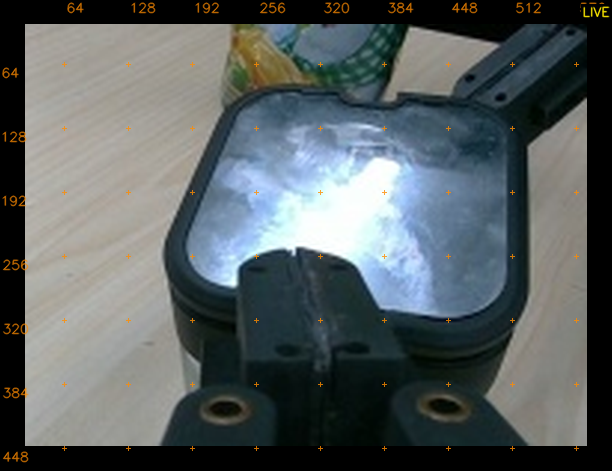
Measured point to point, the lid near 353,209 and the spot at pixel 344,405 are 6.2 centimetres apart.
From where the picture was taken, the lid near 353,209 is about 13.5 centimetres away.
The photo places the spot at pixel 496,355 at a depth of 11.3 centimetres.
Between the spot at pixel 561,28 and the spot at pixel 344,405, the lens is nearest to the spot at pixel 344,405.
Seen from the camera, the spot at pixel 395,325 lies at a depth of 10.5 centimetres.
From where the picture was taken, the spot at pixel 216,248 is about 12.6 centimetres away.
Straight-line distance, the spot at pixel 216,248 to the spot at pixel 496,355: 5.4 centimetres.
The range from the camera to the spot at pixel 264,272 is 10.7 centimetres.
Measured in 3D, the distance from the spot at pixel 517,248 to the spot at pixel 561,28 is 10.7 centimetres.
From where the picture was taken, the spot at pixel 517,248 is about 12.4 centimetres away.
